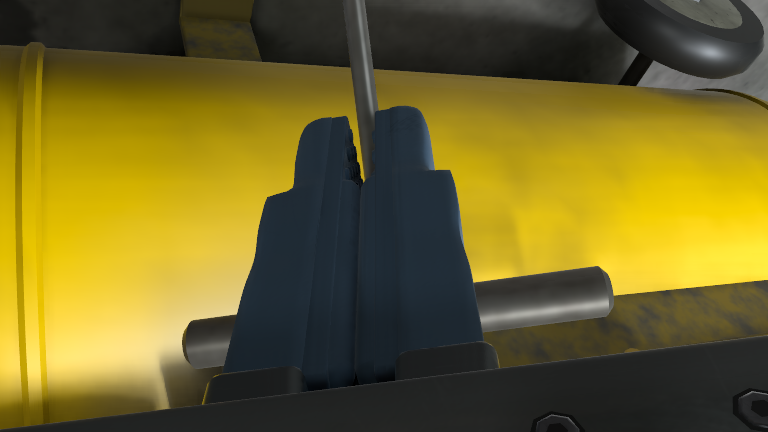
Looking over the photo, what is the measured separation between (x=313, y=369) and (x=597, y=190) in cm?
32.0

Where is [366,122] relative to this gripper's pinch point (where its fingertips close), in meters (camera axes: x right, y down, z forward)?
(-0.001, -0.011, 0.005)

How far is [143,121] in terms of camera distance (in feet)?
0.964

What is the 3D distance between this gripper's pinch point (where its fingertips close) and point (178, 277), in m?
0.154

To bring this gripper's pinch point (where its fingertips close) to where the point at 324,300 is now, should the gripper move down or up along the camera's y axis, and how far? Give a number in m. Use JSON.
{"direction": "down", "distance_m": 0.024}

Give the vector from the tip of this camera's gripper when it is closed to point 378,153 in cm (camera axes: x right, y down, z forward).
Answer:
(0.2, -0.1, -2.5)

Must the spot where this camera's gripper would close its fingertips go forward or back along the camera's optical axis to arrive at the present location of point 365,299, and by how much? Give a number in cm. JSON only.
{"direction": "back", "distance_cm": 5.8}

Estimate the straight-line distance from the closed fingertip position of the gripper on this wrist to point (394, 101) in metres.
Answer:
0.213

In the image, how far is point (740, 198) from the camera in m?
0.421

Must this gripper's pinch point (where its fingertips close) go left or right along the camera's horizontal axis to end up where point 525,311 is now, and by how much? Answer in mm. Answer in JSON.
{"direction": "right", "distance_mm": 33}

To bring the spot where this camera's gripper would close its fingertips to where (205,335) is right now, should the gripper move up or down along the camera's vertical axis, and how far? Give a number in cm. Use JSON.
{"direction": "down", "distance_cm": 3.8}

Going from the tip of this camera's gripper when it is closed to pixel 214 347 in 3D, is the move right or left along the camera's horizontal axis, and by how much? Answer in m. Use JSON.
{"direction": "left", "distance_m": 0.035}

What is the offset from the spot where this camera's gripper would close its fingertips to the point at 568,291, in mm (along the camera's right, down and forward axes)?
(42, 28, -10)

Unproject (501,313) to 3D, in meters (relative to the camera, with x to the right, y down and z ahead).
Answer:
(0.025, 0.021, 0.144)

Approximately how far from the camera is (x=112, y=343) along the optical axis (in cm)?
26.8

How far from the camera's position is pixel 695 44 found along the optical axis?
47.2 cm

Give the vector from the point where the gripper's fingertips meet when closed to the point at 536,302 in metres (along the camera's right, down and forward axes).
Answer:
(0.035, 0.030, -0.010)

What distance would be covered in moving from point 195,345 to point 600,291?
8.9cm

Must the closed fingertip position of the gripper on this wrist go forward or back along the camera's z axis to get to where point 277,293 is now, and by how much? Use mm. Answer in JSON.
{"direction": "back", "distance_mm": 56}
